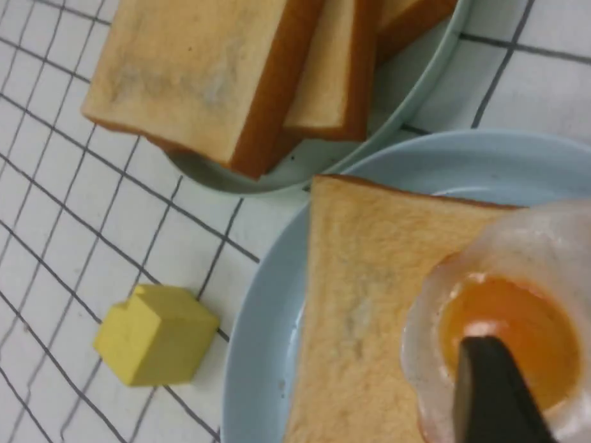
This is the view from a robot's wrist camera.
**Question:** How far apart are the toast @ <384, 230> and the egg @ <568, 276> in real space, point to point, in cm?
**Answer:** 6.0

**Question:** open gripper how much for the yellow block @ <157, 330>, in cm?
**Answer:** 4.8

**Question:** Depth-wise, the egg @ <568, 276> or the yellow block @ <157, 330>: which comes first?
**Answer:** egg

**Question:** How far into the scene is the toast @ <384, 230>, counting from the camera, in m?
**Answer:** 0.192

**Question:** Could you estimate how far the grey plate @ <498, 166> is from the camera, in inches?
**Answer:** 7.7

